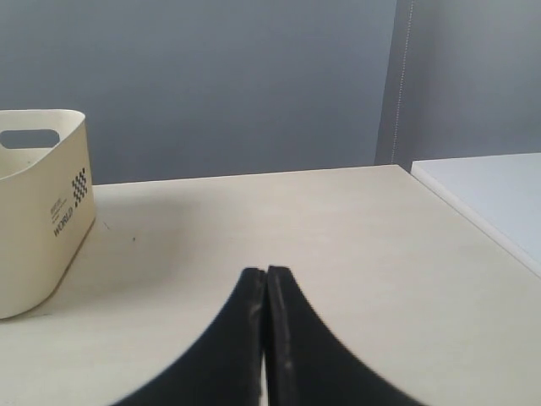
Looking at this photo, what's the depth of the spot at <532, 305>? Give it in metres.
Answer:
0.418m.
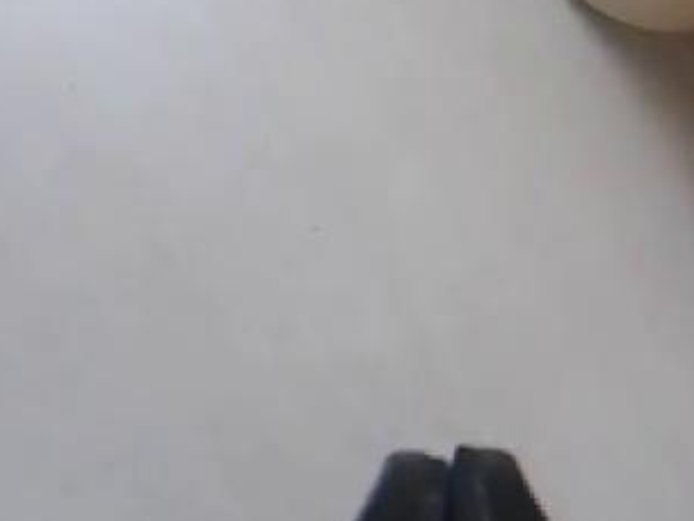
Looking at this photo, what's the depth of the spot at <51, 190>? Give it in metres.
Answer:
0.383m.
